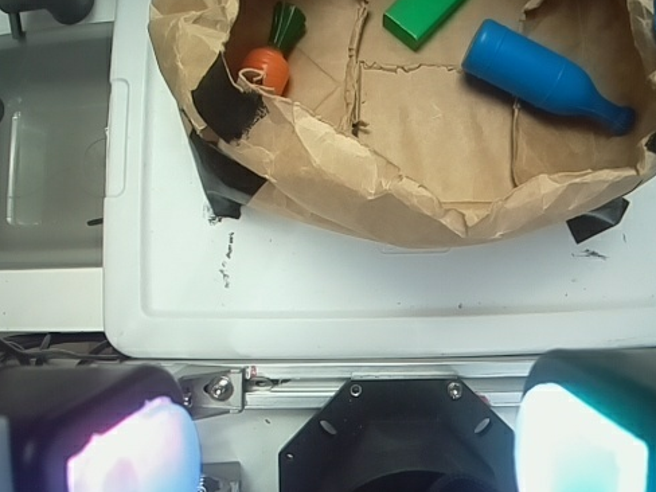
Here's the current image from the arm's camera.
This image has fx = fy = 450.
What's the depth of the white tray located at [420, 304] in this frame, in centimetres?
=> About 28.0 cm
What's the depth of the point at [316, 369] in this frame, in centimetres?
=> About 28.4 cm
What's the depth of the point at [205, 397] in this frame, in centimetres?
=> About 28.7 cm
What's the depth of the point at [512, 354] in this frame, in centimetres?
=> About 27.4 cm
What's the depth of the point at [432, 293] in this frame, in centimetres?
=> About 28.0 cm
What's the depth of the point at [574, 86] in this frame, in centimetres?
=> About 25.2 cm
